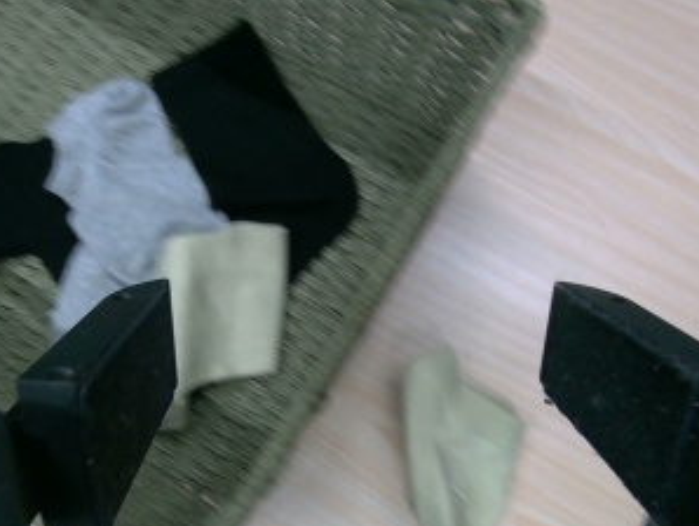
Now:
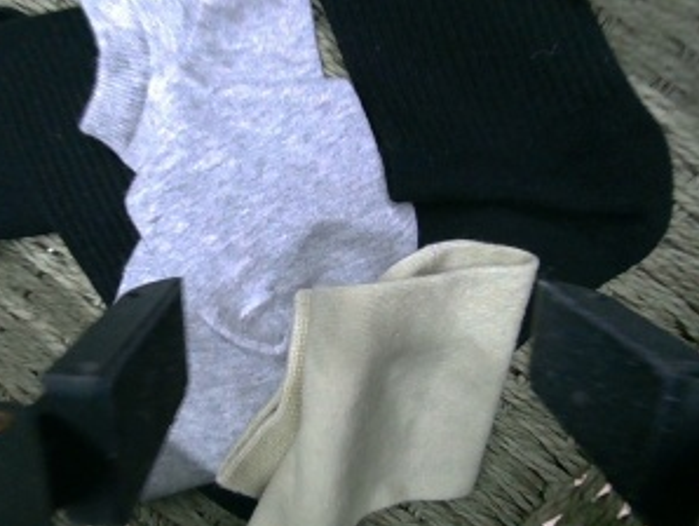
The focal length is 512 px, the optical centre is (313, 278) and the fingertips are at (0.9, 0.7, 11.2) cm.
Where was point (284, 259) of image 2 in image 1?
[153, 240]
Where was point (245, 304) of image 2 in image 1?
[131, 262]
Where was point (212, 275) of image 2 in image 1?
[114, 249]
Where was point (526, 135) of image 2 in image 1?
[277, 172]
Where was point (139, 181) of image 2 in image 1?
[78, 212]
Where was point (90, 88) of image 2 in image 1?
[52, 169]
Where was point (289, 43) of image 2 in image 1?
[155, 143]
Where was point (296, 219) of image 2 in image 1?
[160, 221]
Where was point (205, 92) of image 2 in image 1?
[113, 167]
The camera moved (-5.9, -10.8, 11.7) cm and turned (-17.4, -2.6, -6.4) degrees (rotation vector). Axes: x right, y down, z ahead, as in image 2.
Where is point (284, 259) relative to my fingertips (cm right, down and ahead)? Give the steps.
Same point in image 1: (153, 240)
Lens distortion: small
Corrected for the turn = (153, 240) rotated by (17.4, 2.6, 6.4) degrees = (182, 59)
Shift in y = 59 - 259 = -200 px
Pixels from centre = 59 - 278 = -219 px
Depth = (focal length × move down - pixels from centre × move ahead) / shift = (512 × (-10.8) - (-219) × 11.7) / (-200) = (-5529.6 - (-2562.3)) / (-200) = -2967.3 / (-200) = 14.8 cm
Right of the camera = (x - centre x) × depth / focal length = (284 - 313) × 14.8 / 512 = -0.8 cm
Down from the camera = (y - centre y) × depth / focal length = (259 - 278) × 14.8 / 512 = -0.5 cm
From the fingertips = (right, down, depth) - fingertips = (-0.8, -0.5, 14.8) - (0.9, 0.7, 11.2) = (-1.7, -1.2, 3.6) cm
Would the fingertips close on that exact spot? no
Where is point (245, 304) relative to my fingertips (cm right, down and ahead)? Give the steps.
Same point in image 1: (131, 262)
Lens distortion: small
Corrected for the turn = (131, 262) rotated by (17.4, 2.6, 6.4) degrees = (158, 81)
Shift in y = 81 - 304 = -223 px
Pixels from centre = 81 - 278 = -197 px
Depth = (focal length × move down - pixels from centre × move ahead) / shift = (512 × (-10.8) - (-197) × 11.7) / (-223) = (-5529.6 - (-2304.9)) / (-223) = -3224.7 / (-223) = 14.5 cm
Right of the camera = (x - centre x) × depth / focal length = (245 - 313) × 14.5 / 512 = -1.9 cm
Down from the camera = (y - centre y) × depth / focal length = (304 - 278) × 14.5 / 512 = 0.7 cm
From the fingertips = (right, down, depth) - fingertips = (-1.9, 0.7, 14.5) - (0.9, 0.7, 11.2) = (-2.8, 0.0, 3.3) cm
Would the fingertips close on that exact spot? no
